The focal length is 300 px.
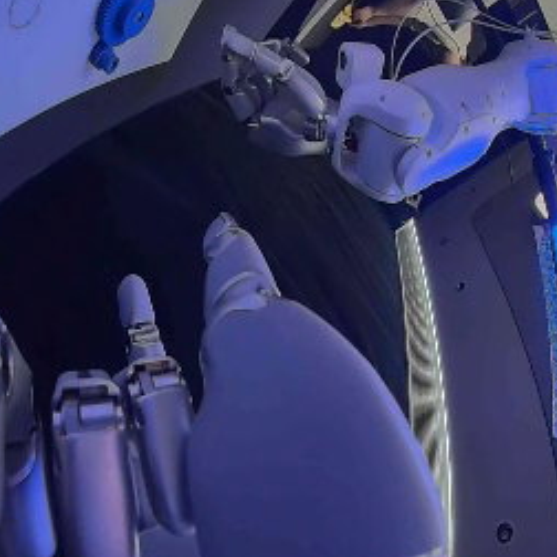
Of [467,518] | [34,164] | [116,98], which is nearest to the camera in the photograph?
[34,164]

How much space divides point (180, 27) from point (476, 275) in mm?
2088

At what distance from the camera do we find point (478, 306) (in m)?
1.661

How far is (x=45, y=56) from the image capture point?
15.7 centimetres

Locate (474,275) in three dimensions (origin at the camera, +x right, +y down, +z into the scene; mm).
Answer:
(1322, -63, 1833)

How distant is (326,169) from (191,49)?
65.82 inches

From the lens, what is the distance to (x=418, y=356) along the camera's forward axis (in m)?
1.773

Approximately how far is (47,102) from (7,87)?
2.26 inches

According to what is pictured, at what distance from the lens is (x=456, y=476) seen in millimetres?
1136

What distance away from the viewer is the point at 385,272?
212.5cm

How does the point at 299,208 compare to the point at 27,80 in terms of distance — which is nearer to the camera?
the point at 27,80

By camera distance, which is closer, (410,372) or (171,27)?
(171,27)

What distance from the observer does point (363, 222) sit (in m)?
2.172

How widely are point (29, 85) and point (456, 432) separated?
170.6 cm

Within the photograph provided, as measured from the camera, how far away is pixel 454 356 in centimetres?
157.9

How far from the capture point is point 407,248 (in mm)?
2659

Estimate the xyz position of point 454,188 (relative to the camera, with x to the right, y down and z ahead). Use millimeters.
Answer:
(1674, -716, 2625)

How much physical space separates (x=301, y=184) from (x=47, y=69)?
140.3 centimetres

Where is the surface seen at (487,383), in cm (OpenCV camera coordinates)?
(108.8, 37.4, 131.6)

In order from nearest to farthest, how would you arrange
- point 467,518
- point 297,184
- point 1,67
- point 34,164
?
point 1,67, point 34,164, point 467,518, point 297,184

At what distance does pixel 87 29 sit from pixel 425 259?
2564 millimetres

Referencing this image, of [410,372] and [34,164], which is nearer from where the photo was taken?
[34,164]

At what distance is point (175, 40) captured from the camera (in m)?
0.330
